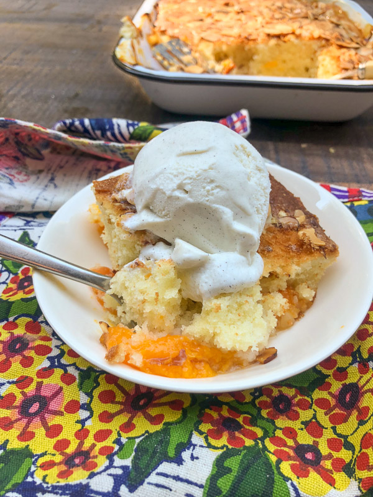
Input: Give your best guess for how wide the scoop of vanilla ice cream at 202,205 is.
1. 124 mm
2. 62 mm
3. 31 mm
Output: 2. 62 mm
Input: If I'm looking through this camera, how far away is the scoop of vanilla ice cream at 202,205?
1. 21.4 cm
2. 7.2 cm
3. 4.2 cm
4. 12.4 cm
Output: 1. 21.4 cm
